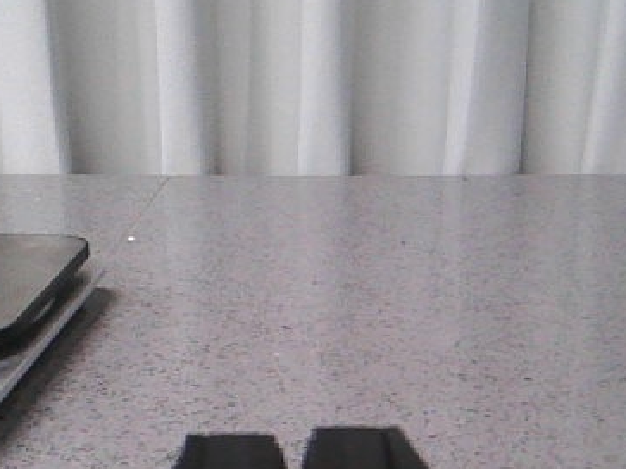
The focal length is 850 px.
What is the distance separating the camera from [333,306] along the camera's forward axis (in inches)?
18.92

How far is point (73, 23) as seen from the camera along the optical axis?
0.774m

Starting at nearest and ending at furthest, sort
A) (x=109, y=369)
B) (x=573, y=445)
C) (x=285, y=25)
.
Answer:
(x=573, y=445) < (x=109, y=369) < (x=285, y=25)

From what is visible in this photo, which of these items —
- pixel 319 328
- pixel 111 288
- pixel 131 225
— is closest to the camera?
pixel 319 328

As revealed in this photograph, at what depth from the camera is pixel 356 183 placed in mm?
763

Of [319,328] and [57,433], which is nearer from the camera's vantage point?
[57,433]

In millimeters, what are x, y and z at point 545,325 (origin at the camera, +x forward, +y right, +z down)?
(455, 123, 48)

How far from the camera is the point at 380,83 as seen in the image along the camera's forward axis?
2.560 ft

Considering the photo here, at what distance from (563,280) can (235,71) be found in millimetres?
386

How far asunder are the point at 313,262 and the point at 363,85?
282 millimetres

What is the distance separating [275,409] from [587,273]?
0.840ft

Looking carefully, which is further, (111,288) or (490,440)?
(111,288)

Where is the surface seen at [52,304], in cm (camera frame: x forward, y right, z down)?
(41.6, -12.9, 3.5)

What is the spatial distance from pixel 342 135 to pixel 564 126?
200 mm

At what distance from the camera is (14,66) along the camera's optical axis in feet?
2.535

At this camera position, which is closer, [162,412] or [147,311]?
[162,412]

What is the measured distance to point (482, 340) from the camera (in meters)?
0.435

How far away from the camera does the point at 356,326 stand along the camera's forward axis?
0.451 metres

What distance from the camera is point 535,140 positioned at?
2.601 ft

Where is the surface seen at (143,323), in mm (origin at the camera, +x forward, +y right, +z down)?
(454, -91, 48)

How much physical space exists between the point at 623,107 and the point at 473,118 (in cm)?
13.1

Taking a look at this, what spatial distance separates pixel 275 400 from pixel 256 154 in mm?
459

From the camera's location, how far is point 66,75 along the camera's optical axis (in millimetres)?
782
